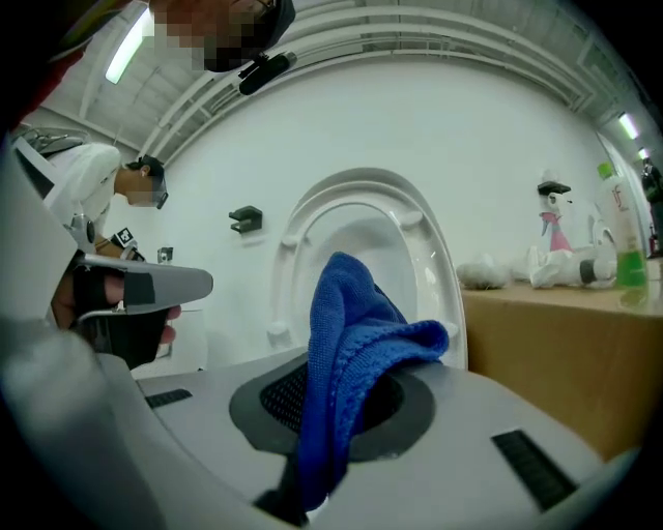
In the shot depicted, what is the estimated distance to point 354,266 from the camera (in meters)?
0.104

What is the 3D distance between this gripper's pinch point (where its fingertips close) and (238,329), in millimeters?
979

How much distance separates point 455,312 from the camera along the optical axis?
0.215 m

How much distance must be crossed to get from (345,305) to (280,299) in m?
0.277

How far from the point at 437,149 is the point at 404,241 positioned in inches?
31.80

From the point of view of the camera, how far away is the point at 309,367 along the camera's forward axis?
0.075 m

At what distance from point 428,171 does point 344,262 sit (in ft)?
2.747

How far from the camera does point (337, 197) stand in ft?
1.104

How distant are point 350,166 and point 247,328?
1.071 m

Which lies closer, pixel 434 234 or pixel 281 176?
pixel 434 234

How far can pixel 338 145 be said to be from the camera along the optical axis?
0.757 meters

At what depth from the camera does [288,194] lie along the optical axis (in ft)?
2.631

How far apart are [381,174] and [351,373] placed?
1.395 feet

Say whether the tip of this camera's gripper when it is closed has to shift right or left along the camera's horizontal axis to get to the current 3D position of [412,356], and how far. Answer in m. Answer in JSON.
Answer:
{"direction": "right", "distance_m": 0.046}

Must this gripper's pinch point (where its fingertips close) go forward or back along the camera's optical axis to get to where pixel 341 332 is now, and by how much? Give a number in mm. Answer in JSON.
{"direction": "back", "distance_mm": 21}

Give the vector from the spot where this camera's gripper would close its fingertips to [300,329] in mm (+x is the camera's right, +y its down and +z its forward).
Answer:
(-74, 97, 253)

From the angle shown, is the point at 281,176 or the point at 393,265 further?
the point at 281,176

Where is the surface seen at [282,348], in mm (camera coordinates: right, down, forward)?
(-117, 182, 319)

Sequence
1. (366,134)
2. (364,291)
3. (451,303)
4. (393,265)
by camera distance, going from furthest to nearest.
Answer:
(366,134), (393,265), (451,303), (364,291)

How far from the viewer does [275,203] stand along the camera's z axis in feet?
2.691

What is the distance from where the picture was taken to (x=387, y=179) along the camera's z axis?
1.158 feet

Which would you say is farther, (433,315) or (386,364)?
(433,315)

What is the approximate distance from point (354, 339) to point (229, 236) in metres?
1.107

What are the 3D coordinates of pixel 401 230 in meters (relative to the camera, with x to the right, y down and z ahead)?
(0.119, -0.067, 0.261)

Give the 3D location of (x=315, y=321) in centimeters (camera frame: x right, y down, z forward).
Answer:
(-1.1, 3.1, 8.6)

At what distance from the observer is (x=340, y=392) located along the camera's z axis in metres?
0.067

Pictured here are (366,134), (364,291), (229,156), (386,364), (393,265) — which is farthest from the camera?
(229,156)
